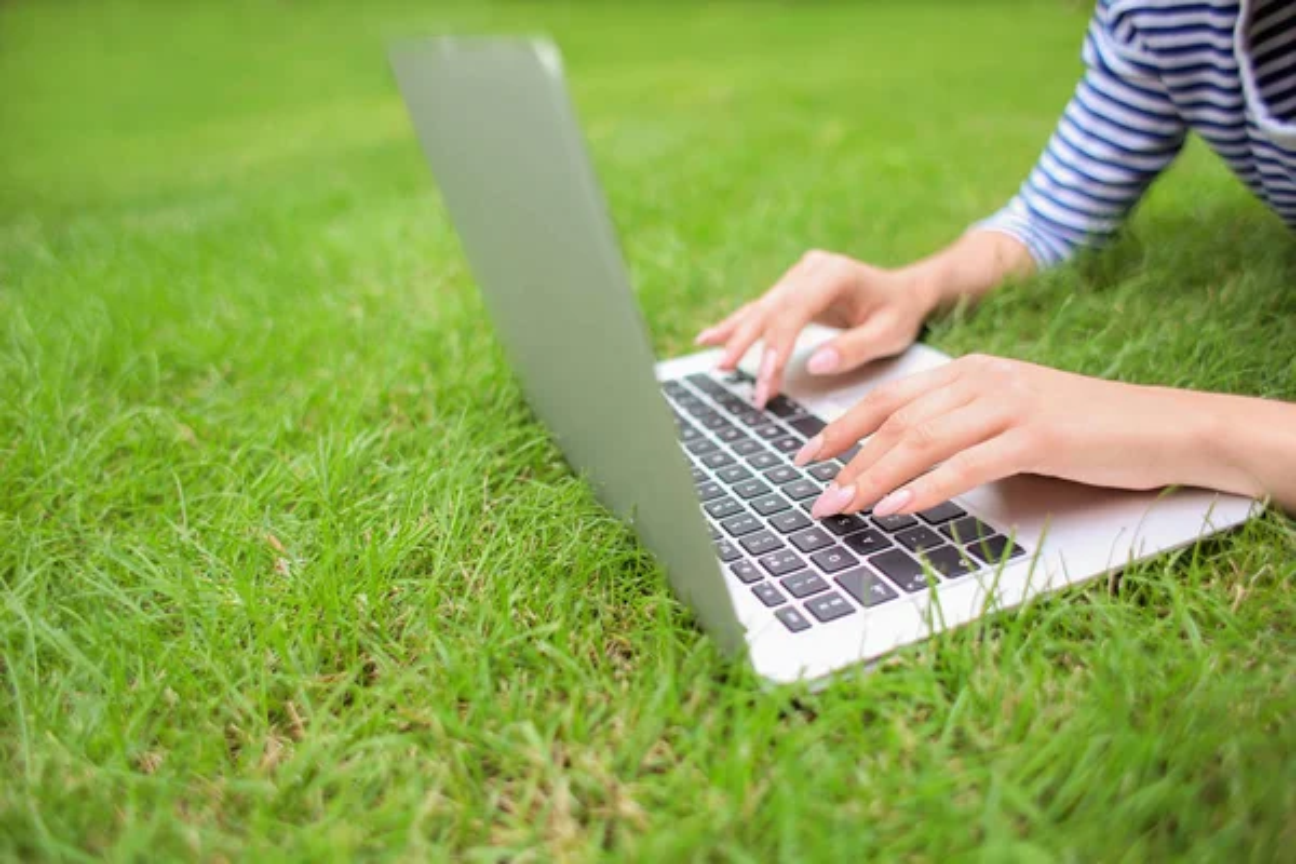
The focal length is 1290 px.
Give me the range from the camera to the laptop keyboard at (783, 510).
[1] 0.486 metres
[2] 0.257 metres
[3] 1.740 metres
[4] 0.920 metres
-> 1
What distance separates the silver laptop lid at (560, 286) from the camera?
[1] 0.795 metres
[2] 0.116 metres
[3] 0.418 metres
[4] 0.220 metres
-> 3
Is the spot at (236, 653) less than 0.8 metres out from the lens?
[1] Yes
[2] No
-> 1
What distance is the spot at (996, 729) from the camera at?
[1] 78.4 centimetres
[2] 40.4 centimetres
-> 2
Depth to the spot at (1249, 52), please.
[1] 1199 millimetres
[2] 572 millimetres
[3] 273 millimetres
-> 2
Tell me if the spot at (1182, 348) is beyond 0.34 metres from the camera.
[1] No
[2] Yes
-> 2
